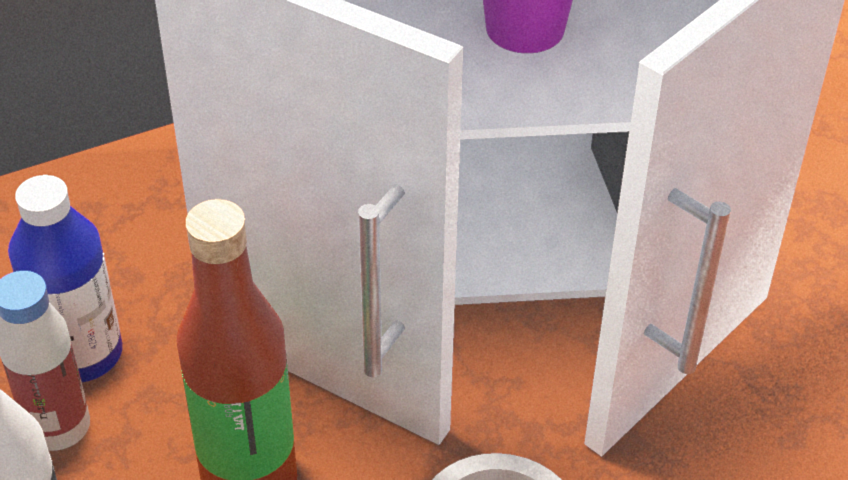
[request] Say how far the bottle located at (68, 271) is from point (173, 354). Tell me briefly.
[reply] Looks like 0.118m.
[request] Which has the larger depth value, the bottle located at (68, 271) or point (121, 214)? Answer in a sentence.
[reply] Point (121, 214) is further away.
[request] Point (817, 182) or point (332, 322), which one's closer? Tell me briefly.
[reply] Point (332, 322), I think.
